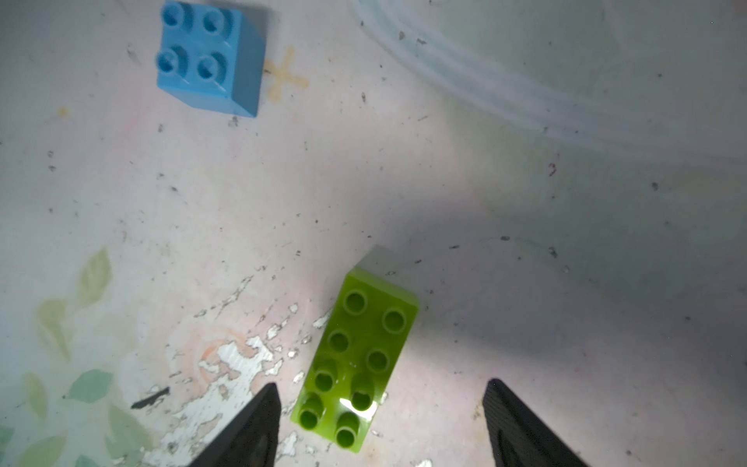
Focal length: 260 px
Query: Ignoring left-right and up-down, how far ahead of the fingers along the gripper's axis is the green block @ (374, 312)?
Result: 18 mm
